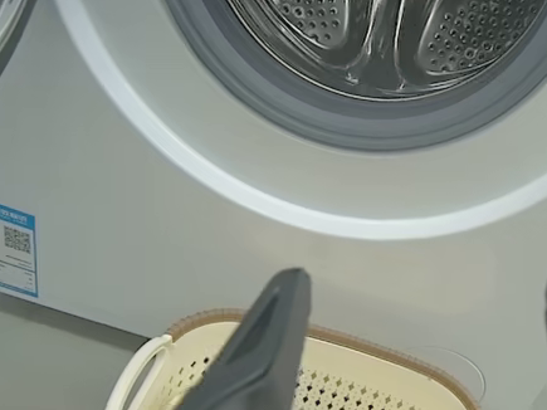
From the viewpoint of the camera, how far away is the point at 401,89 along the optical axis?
1.658 feet

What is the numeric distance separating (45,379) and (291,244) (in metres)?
0.276

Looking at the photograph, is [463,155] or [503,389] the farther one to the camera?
[503,389]

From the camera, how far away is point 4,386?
64.0cm

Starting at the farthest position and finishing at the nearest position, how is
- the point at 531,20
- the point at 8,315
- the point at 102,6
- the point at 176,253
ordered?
the point at 8,315 → the point at 176,253 → the point at 102,6 → the point at 531,20

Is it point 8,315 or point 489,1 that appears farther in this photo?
point 8,315

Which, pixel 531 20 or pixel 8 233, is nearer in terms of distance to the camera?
pixel 531 20

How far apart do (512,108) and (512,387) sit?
0.295m

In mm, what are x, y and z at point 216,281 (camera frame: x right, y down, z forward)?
(-50, 72, 613)

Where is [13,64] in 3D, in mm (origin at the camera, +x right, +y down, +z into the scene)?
(-200, -111, 545)

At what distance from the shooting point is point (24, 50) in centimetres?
53.6

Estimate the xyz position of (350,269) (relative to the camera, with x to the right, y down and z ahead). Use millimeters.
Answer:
(69, 59, 563)

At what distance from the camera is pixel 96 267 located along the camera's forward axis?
25.31 inches

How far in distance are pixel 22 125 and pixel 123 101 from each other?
0.309ft

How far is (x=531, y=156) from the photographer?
47.6 centimetres

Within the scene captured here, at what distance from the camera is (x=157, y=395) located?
52.9 centimetres

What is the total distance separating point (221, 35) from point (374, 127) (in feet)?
0.453

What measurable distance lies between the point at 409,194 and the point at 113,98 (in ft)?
0.827

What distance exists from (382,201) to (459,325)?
14.2cm

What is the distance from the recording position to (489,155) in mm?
489

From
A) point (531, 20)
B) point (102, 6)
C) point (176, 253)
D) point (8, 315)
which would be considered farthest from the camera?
point (8, 315)

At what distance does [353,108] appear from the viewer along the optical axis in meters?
0.516

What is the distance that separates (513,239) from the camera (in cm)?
50.2
